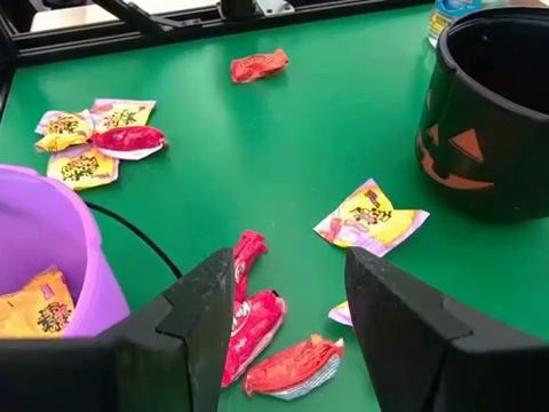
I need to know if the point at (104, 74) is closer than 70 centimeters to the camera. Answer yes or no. yes
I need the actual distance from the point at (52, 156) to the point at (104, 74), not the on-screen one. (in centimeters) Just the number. 17.3
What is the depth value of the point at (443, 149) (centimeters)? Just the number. 33.3
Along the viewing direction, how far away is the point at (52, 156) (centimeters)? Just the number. 40.9
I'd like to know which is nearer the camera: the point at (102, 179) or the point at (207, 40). point at (102, 179)
